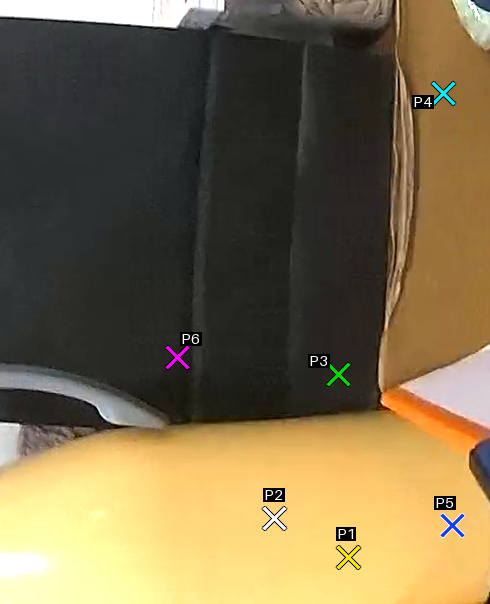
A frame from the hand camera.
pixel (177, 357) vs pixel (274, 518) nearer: pixel (274, 518)
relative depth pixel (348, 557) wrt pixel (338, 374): -15.3 cm
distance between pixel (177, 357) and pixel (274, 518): 15.4 cm
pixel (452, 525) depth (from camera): 30.7 cm
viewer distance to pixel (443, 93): 28.1 cm
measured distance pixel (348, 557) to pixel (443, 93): 21.8 cm
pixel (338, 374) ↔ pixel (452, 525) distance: 15.9 cm
